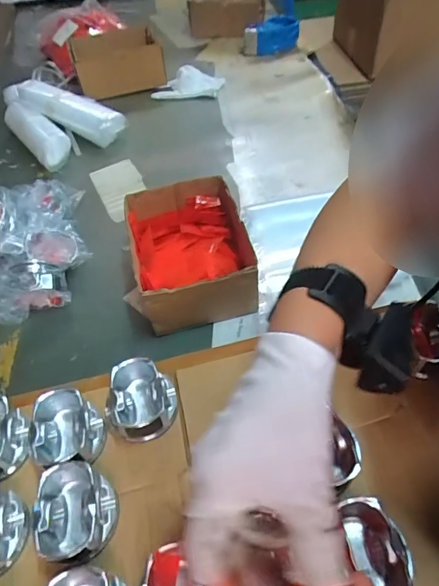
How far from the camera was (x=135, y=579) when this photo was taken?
34.3 cm

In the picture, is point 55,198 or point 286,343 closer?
point 286,343

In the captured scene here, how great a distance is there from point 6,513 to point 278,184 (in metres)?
0.608

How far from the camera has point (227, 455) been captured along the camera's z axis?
0.220m

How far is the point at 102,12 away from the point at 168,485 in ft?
3.668

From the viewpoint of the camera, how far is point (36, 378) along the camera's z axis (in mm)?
543

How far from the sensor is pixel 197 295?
19.68 inches

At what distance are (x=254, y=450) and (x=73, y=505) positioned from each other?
234 mm

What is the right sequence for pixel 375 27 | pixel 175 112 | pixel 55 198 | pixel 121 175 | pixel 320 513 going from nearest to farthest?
pixel 320 513 < pixel 55 198 < pixel 121 175 < pixel 175 112 < pixel 375 27

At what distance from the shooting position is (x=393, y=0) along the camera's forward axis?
42.87 inches

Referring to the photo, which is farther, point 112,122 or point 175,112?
point 175,112

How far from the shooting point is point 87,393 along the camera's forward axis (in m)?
0.432

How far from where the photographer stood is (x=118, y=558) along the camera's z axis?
350 millimetres

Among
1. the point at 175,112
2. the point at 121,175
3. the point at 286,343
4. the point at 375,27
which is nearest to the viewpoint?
the point at 286,343

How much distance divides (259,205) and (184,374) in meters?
0.349

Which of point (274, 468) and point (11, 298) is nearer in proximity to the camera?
point (274, 468)

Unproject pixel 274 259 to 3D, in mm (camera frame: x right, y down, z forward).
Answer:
(80, -48, 595)

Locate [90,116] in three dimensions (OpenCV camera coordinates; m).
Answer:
(-0.265, -0.363, 0.842)

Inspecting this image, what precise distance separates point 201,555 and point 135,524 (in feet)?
0.587

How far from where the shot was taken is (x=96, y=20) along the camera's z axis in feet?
3.474

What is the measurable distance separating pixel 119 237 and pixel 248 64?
0.624 metres

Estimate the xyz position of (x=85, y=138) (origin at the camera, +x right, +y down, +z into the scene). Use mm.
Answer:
(-274, -317, 840)

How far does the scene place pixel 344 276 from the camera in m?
0.281
